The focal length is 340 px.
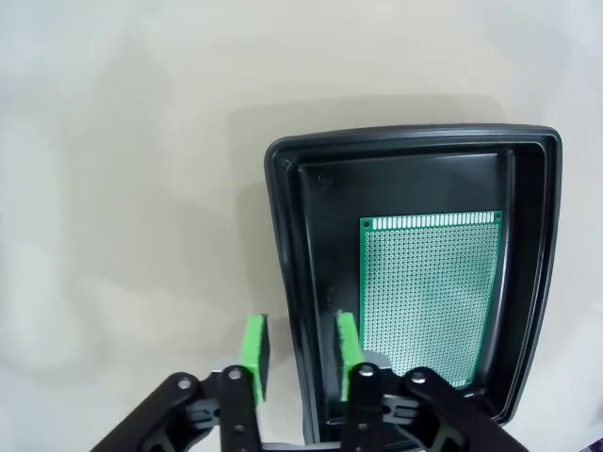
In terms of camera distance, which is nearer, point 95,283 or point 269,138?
point 269,138

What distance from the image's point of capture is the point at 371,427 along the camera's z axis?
81 millimetres

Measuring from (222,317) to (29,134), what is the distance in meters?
0.16

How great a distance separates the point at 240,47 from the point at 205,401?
0.15m

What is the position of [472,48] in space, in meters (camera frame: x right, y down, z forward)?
(0.086, -0.092, 0.138)

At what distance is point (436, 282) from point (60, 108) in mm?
229

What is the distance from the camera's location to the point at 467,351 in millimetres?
188

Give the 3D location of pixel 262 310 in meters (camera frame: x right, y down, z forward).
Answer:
(-0.021, 0.043, 0.178)

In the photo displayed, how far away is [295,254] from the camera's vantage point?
0.14 metres

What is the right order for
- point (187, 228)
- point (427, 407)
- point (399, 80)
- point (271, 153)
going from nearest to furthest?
1. point (427, 407)
2. point (271, 153)
3. point (399, 80)
4. point (187, 228)

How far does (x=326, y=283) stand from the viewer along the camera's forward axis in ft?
0.56

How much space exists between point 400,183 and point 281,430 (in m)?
0.18

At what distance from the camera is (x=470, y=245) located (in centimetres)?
16.7

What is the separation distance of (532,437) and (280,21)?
0.39 meters

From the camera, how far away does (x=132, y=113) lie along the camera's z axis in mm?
147

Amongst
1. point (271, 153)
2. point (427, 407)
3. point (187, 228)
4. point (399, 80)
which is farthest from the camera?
point (187, 228)

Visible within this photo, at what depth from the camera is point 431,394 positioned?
9.2 cm

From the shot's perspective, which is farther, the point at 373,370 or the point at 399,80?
the point at 399,80

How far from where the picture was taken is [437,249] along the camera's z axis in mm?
168

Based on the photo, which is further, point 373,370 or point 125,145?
point 125,145

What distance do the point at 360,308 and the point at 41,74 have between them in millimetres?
226

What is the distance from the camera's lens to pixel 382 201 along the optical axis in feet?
0.53

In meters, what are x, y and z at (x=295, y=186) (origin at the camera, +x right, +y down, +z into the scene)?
(-0.003, -0.018, 0.144)
